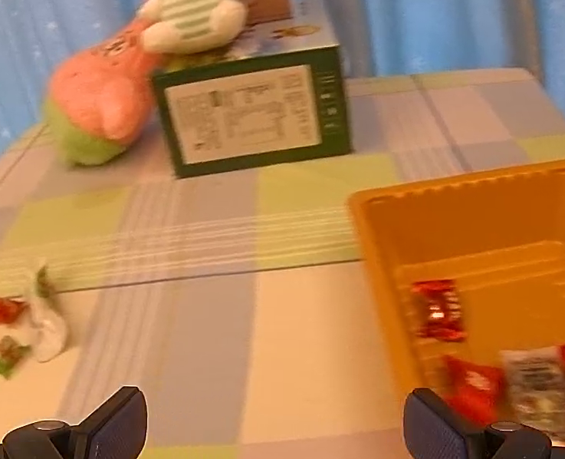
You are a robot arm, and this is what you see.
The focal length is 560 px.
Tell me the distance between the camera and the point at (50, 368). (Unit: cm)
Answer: 44.0
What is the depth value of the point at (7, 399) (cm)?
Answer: 41.6
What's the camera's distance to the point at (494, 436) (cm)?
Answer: 9.1
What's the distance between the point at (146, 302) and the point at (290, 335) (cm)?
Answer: 13.8
